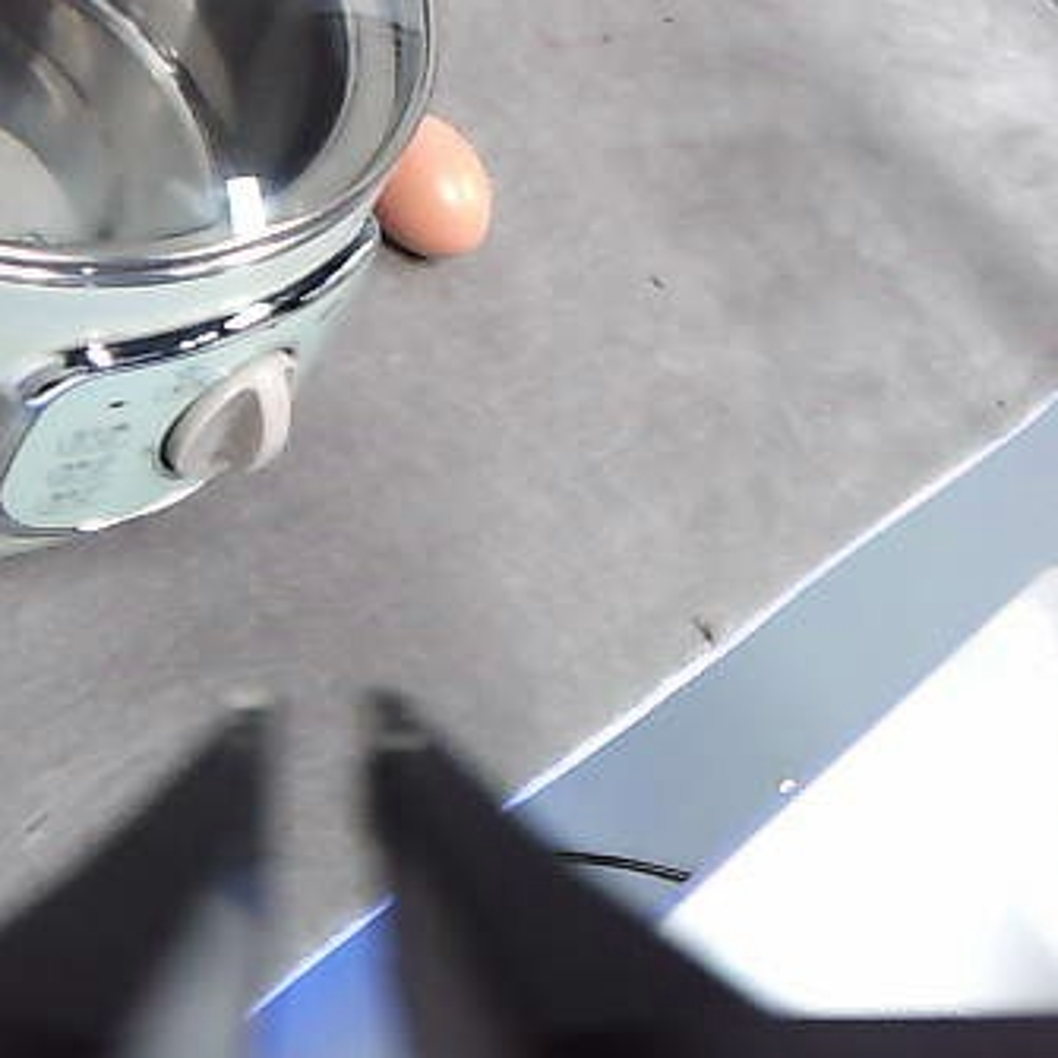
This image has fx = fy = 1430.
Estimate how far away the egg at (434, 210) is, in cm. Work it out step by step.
Actual size ≈ 4.6 cm
Edges: (411, 252), (471, 147)
Apparent size = √((471 − 411)² + (252 − 147)²) = 121 px
Distance from the camera = focal length × actual size / apparent size = 1430 × 4.6 / 121 = 54.4 cm
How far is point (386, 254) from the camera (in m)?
0.524
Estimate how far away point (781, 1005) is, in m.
0.399
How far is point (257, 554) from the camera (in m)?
0.426
